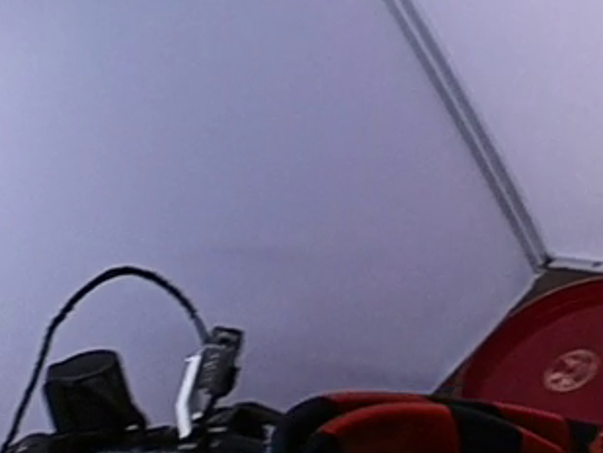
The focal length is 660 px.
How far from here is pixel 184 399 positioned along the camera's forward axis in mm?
519

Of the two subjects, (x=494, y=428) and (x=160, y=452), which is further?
(x=160, y=452)

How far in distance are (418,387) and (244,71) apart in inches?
20.55

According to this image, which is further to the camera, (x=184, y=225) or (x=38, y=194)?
(x=184, y=225)

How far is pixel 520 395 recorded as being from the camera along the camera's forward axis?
0.802 meters

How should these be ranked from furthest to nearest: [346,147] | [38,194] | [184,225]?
[346,147] → [184,225] → [38,194]

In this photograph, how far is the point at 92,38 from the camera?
744 millimetres

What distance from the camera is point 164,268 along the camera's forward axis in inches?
31.56

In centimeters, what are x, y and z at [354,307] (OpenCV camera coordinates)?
(7.3, 11.2, 91.4)

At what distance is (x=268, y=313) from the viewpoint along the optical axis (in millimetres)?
862

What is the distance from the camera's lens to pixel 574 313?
2.843 ft

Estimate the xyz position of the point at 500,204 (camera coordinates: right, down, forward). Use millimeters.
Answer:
(315, -31, 1021)

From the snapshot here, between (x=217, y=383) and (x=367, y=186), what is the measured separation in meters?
0.466

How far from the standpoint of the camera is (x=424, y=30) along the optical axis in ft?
3.045

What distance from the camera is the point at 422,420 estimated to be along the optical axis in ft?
0.369

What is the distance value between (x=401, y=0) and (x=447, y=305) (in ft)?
1.495

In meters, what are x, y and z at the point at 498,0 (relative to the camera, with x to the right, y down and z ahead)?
(0.256, -0.282, 0.789)

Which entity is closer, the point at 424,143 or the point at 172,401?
the point at 172,401

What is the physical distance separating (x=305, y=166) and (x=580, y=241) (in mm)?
449

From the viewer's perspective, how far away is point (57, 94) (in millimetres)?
732

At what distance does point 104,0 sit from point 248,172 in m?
0.282

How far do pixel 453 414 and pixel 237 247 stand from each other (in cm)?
73.2

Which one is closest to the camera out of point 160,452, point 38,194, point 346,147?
point 160,452
